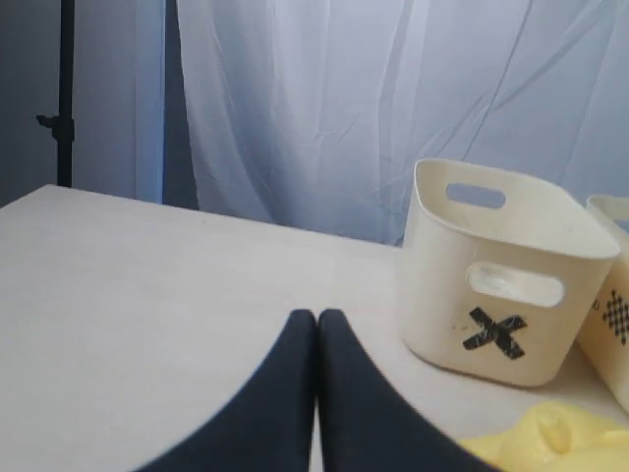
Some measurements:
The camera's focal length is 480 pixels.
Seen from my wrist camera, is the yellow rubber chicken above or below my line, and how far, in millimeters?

168 mm down

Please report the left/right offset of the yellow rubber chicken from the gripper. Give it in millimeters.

153 mm right

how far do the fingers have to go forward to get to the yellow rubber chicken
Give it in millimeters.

roughly 140 mm

